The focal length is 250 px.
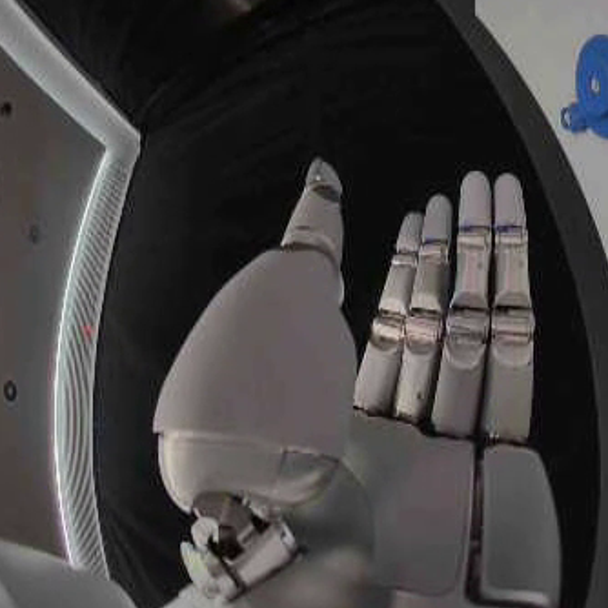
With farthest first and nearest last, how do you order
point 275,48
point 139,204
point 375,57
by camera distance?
point 139,204 > point 275,48 > point 375,57

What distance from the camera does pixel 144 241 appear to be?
1093 mm

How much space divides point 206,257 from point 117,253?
0.88 metres

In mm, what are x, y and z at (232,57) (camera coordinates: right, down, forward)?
(-401, -968, 994)

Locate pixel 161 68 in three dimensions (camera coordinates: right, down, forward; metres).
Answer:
(-0.816, -0.970, 0.999)

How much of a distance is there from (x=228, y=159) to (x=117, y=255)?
921 mm

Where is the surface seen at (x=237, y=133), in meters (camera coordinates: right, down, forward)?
(-0.272, -0.515, 0.867)

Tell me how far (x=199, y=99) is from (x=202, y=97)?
0.03 metres

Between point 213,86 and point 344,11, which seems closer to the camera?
point 344,11

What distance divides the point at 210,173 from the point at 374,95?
651 mm

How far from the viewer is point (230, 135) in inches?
34.96

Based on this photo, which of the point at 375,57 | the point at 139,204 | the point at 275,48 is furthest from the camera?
the point at 139,204

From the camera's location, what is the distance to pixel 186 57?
969 millimetres

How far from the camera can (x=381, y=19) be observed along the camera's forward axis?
632mm

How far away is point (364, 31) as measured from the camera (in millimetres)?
657

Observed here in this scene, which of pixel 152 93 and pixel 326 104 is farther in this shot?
pixel 152 93

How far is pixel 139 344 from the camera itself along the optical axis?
99.2 cm

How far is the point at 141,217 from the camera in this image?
1158 mm

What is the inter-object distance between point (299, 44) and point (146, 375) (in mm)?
1243

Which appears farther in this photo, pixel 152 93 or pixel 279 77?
pixel 152 93

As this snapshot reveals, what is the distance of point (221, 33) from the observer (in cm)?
88.8

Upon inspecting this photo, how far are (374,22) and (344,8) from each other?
0.598 ft

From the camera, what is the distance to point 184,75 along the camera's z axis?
105.4 centimetres
